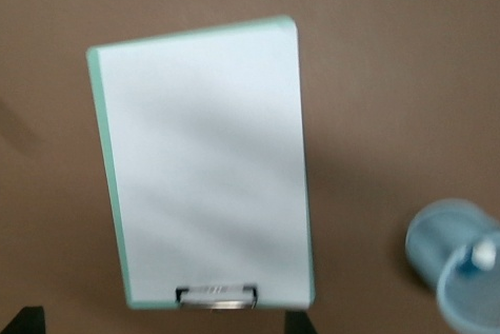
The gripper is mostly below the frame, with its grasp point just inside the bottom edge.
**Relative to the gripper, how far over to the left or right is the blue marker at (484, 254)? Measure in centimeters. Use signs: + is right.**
23.1

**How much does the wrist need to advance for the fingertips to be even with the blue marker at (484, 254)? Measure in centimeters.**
13.7

